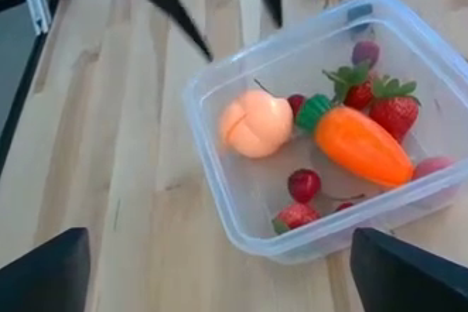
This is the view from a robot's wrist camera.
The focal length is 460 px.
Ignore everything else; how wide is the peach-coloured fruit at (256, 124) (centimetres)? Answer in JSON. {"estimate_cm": 5.5}
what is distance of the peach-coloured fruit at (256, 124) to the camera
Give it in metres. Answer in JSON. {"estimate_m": 0.337}
